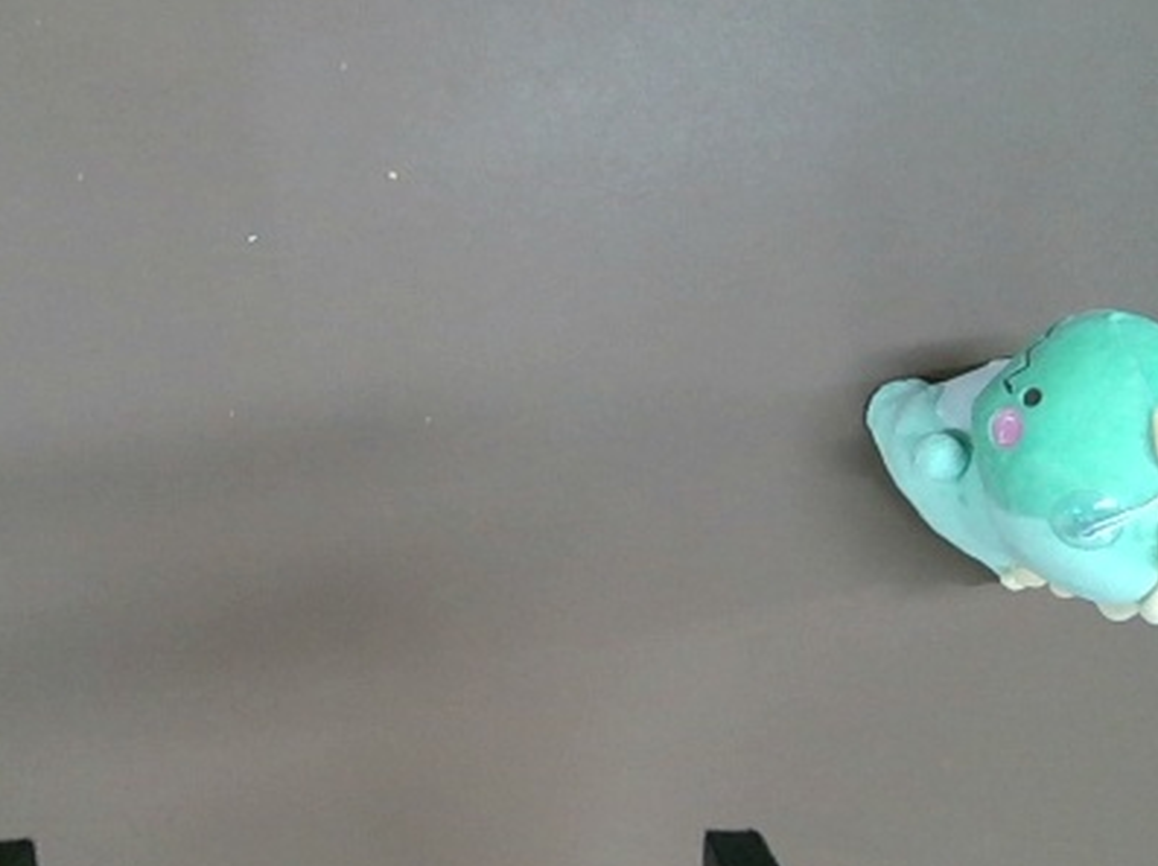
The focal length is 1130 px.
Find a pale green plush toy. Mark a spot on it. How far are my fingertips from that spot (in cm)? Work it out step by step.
Where the fingertips would meet: pixel (372, 855), depth ~ 16.4 cm
Pale green plush toy: pixel (1086, 462), depth ~ 45.2 cm
Ahead = object depth - fingertip depth = 45.2 - 16.4 = 28.8 cm
Right of the fingertips ~ 26.9 cm
Down from the fingertips ~ -5.3 cm
Distance = sqrt(ahead**2 + right**2 + down**2) = sqrt(28.8**2 + 26.9**2 + (-5.3)**2) = 39.8 cm
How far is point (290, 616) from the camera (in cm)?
65.2
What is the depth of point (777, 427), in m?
0.62
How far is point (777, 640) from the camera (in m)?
0.65
